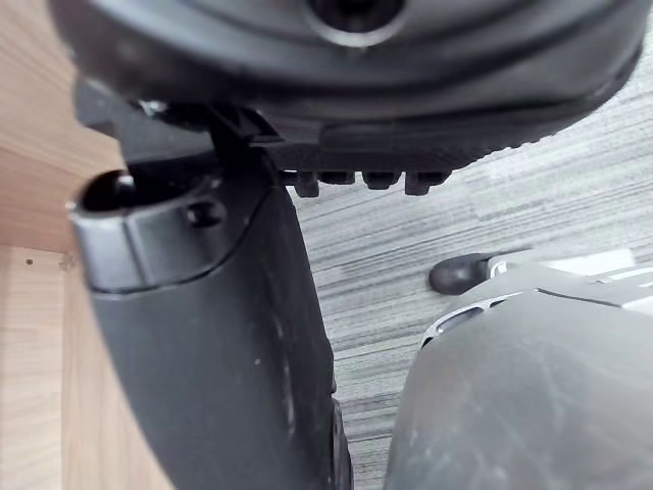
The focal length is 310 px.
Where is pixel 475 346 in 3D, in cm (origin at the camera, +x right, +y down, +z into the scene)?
(5.4, 3.6, 11.6)

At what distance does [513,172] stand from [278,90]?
0.66 meters

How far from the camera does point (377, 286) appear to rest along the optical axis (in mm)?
632

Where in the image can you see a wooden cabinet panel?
(31,123)

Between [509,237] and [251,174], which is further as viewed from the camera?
[509,237]

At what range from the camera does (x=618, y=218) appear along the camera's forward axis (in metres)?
0.52

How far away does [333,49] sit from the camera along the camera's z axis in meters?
0.04

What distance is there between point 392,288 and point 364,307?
0.07 metres

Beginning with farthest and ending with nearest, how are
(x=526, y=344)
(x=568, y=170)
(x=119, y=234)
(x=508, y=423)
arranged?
(x=568, y=170) → (x=526, y=344) → (x=508, y=423) → (x=119, y=234)

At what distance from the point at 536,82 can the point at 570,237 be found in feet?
2.05

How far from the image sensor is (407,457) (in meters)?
0.07

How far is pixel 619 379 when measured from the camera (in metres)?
0.07

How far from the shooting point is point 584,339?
0.304ft

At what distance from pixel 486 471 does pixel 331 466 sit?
1.49 inches

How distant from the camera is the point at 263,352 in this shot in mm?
59

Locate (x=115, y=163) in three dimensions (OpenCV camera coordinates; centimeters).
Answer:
(-36.7, -14.9, 52.0)

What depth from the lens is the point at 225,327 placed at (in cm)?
5.4

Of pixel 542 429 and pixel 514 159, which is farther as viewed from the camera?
pixel 514 159
